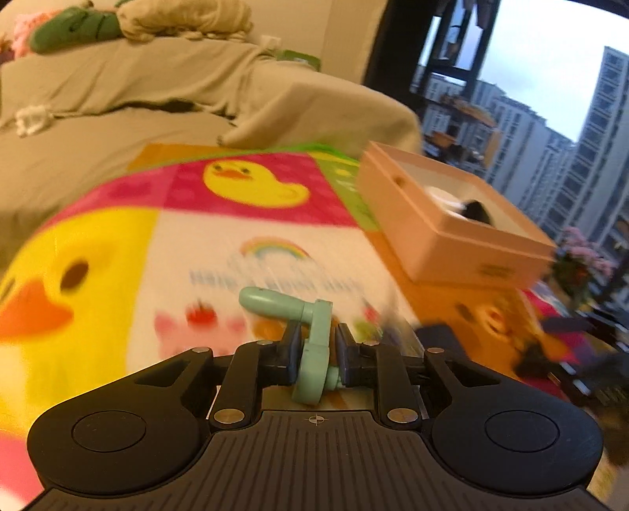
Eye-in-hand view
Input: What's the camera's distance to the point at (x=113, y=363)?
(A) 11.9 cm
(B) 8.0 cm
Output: A
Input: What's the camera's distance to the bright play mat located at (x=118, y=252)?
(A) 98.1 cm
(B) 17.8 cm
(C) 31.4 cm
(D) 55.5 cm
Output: B
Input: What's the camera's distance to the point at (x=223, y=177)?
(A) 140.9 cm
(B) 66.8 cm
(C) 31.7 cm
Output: C
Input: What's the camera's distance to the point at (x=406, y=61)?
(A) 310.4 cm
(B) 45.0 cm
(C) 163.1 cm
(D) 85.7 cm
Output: D
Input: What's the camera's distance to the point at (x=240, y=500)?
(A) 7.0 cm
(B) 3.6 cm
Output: B
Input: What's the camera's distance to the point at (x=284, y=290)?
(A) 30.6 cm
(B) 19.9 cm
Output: B
